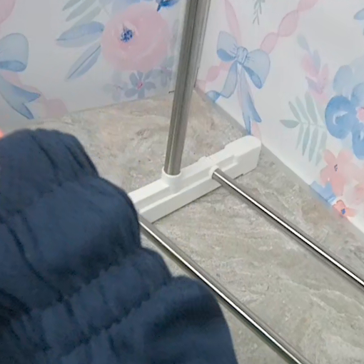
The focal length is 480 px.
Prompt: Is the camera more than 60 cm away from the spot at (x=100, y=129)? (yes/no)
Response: yes

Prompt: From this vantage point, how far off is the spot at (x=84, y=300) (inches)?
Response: around 4.3 in

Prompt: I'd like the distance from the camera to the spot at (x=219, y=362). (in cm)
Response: around 11.0 cm

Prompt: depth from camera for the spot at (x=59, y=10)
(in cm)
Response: around 80.0 cm

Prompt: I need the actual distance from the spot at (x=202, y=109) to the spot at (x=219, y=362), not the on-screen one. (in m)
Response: around 0.806 m

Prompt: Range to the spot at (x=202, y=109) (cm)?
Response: around 89.9 cm

